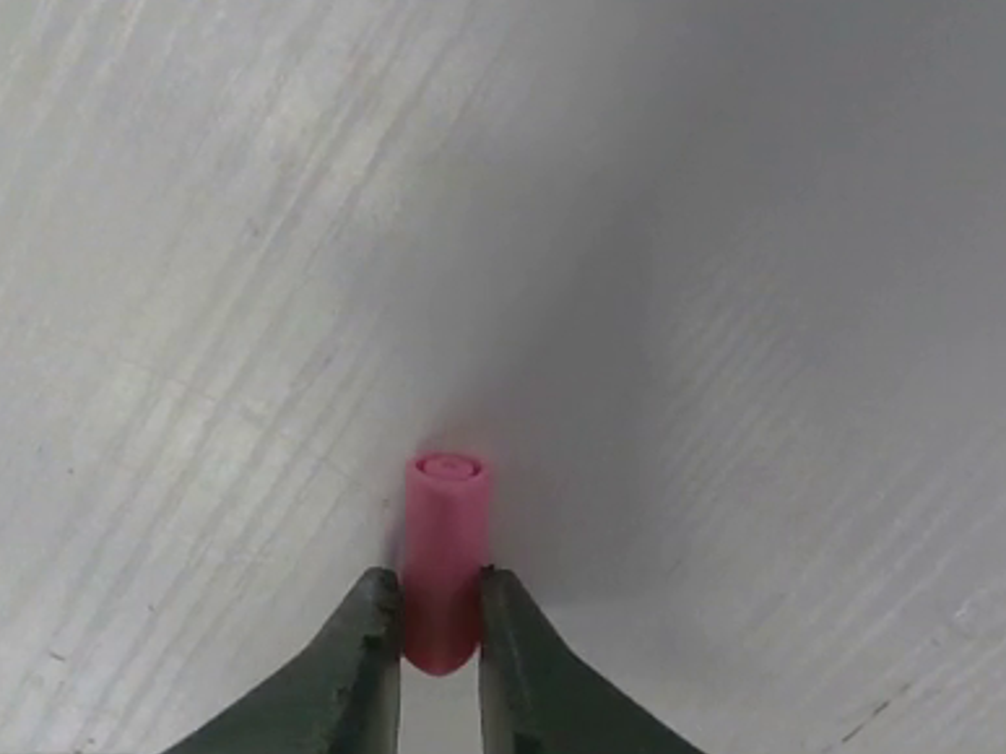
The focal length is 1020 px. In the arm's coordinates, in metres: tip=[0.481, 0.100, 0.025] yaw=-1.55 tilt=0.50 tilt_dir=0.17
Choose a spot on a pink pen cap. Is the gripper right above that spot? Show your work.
Pink pen cap: at (448, 518)
Going straight down, the gripper lands at: (441, 587)
Offset right in the image: about 0.002 m
Offset up in the image: about 0.013 m
Image right, in the arm's axes = (cos(yaw), sin(yaw)) = (cos(-1.55), sin(-1.55)) = (0.021, -1.000)
Image up, in the arm's axes = (-sin(yaw), cos(yaw)) = (1.000, 0.021)
Move = offset right * image right + offset up * image up = 0.002 * (0.021, -1.000) + 0.013 * (1.000, 0.021) = (0.013, -0.002) m
Target = tip + move = (0.481, 0.100) + (0.013, -0.002) = (0.494, 0.098) m
Distance to move = sqrt(0.013^2 + (-0.002)^2) = 0.013 m
Lined up (within 0.02 m)? 0.013 < 0.02, so yes
